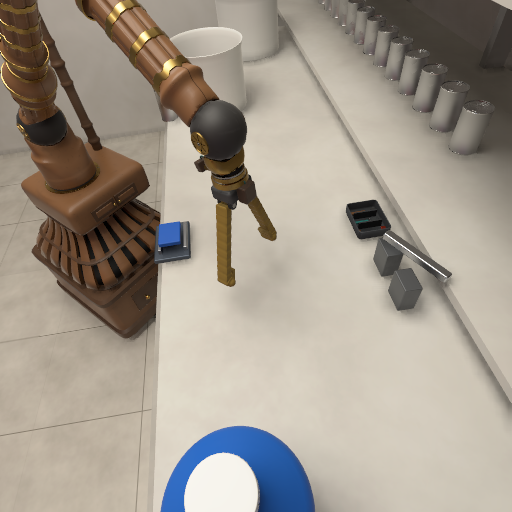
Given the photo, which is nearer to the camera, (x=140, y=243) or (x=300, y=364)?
(x=300, y=364)

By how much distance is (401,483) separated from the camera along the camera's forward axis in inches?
23.93

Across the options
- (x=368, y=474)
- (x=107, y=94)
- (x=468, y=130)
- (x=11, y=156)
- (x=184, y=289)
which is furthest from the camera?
(x=11, y=156)

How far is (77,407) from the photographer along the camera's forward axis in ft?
4.991

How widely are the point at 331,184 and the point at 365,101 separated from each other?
0.420 m

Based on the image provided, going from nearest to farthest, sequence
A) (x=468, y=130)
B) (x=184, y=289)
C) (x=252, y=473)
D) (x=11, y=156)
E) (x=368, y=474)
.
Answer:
1. (x=252, y=473)
2. (x=368, y=474)
3. (x=184, y=289)
4. (x=468, y=130)
5. (x=11, y=156)

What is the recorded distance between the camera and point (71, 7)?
7.396ft

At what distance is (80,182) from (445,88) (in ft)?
4.165

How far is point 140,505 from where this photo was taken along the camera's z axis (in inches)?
50.22

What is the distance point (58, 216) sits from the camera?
134.3 cm

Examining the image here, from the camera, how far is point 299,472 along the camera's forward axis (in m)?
0.405

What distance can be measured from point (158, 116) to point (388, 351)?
2.696 metres

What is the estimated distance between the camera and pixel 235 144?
22.82 inches

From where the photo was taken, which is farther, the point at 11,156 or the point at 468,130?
the point at 11,156

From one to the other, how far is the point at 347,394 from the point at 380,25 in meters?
1.491

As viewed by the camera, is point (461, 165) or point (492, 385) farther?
point (461, 165)

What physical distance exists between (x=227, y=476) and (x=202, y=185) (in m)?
0.973

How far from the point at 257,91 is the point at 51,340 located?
1.530 m

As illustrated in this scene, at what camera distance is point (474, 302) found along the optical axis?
74.2 centimetres

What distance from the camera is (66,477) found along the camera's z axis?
135.2 centimetres

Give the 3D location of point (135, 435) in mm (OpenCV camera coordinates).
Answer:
(-482, 719, 1430)

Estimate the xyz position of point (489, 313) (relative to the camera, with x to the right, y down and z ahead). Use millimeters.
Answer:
(473, 116, 723)

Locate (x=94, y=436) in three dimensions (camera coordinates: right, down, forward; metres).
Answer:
(-0.651, 0.728, 1.440)
